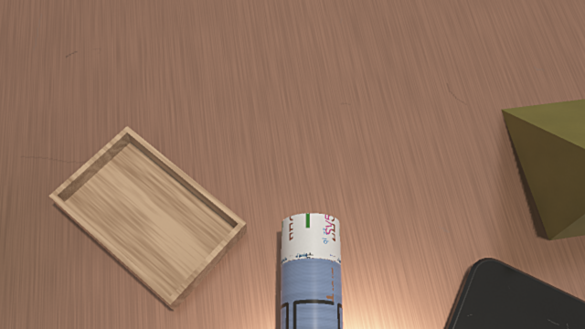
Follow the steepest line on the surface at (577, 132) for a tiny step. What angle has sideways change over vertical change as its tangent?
44°
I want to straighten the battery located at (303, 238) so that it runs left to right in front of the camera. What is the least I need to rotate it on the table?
90°
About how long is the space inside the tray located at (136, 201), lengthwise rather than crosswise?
2.8 inches
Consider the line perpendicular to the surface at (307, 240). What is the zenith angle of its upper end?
10°
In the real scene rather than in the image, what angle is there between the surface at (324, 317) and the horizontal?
18°
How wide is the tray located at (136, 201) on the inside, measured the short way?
1.7 inches
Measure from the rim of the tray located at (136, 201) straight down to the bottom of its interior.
0.4 inches
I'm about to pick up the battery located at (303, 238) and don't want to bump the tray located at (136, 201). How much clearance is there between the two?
0.6 inches
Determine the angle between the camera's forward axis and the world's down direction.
26°
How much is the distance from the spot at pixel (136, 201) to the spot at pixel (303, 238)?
3.3 inches
